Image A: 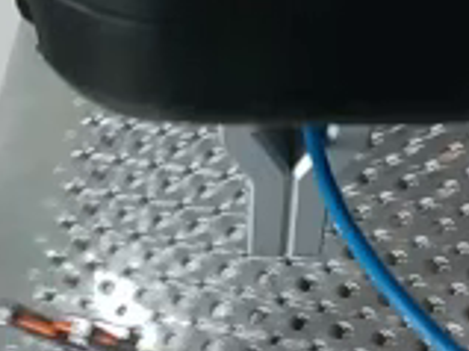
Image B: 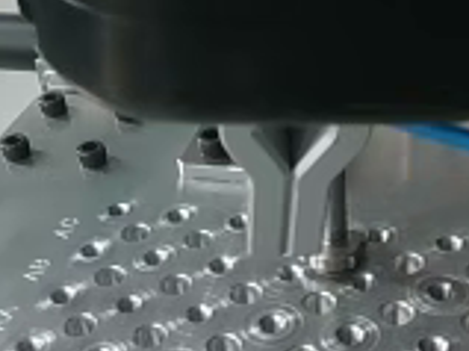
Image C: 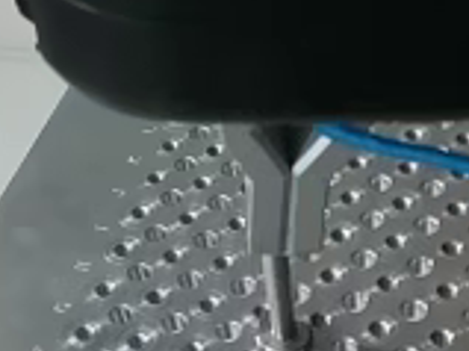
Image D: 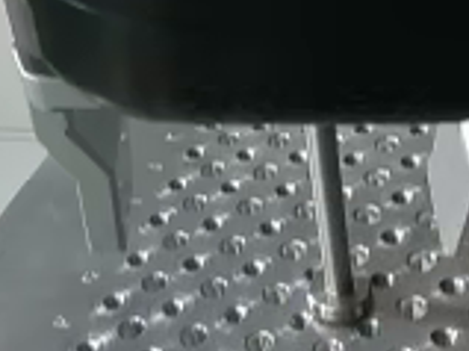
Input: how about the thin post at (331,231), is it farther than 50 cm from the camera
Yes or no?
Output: No
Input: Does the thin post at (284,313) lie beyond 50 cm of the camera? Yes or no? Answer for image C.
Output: No
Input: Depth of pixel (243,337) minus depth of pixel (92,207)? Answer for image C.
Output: Just about -5.6 cm.
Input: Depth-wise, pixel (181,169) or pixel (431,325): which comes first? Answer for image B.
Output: Pixel (431,325) sits closer.
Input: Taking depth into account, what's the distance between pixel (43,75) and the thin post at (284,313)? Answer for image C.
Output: They're about 142.5 cm apart.
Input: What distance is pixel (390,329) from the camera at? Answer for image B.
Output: Pixel (390,329) sits about 22.5 cm away.
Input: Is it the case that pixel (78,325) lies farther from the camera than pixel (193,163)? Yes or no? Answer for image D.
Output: No
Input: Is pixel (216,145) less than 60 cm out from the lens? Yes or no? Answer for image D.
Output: Yes
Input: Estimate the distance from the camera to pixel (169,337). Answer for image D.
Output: I'd estimate 26.3 cm.
